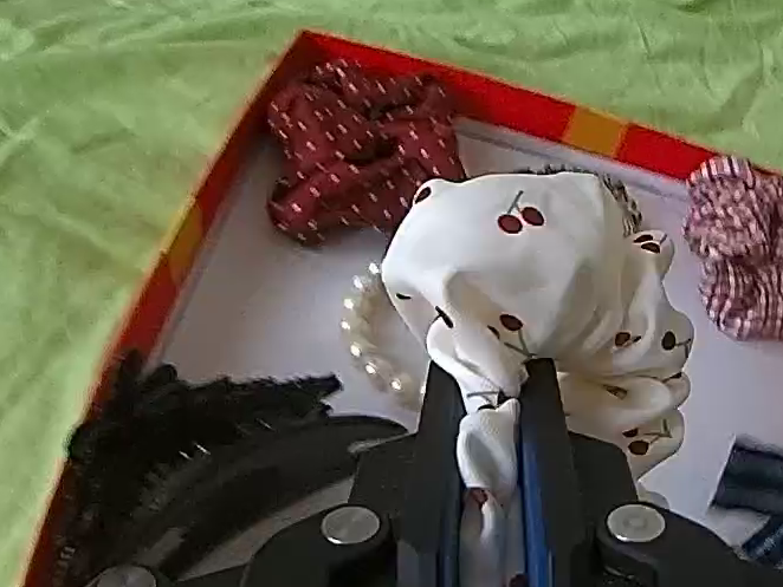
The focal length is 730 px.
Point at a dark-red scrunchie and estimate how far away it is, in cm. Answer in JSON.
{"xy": [364, 136], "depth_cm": 25.6}
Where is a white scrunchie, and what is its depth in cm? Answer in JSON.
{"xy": [502, 269], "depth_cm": 10.7}
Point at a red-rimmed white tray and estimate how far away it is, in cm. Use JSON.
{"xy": [272, 297], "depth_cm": 23.1}
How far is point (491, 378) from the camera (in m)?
0.106
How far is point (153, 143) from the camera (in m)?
0.267
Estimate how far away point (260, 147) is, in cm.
27.1
